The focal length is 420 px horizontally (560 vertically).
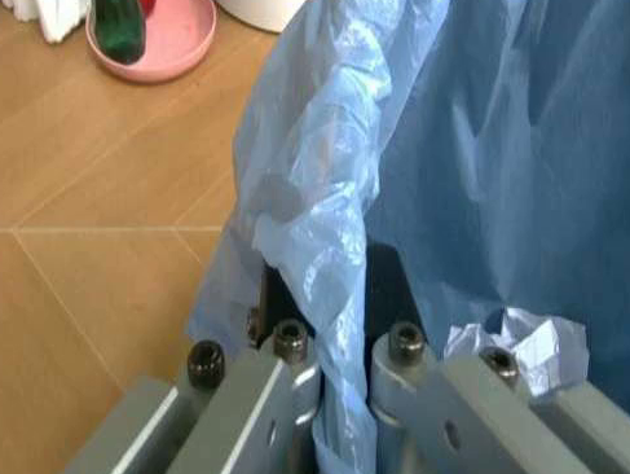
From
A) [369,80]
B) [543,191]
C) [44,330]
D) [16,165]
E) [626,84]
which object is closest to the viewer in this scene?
[369,80]

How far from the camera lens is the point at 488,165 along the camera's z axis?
205mm

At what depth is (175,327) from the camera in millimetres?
476

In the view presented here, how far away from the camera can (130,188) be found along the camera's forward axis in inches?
21.72

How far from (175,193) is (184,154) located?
0.056 meters

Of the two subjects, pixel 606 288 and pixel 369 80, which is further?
pixel 606 288

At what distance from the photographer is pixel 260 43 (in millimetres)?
727

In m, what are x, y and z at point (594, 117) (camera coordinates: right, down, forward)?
(0.122, -0.039, 0.187)

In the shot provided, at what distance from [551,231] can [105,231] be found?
0.492 m

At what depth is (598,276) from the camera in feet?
0.705

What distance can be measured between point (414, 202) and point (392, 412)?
0.140 metres

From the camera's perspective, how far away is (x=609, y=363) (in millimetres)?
219

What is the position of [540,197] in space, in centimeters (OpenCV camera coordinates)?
(11.0, -1.5, 21.0)

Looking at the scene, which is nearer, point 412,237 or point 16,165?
point 412,237

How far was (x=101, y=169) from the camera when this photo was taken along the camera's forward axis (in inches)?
22.01

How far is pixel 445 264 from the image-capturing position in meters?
0.235

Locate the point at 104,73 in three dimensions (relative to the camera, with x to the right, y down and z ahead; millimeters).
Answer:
(-338, -197, 640)

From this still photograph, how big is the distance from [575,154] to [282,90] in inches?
5.92

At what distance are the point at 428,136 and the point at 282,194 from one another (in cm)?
12.1

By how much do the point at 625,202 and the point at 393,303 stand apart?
15.8 cm

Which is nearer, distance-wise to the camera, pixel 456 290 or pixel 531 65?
pixel 531 65

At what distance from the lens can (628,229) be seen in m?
0.202

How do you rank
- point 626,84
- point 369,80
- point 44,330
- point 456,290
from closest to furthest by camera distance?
1. point 369,80
2. point 626,84
3. point 456,290
4. point 44,330
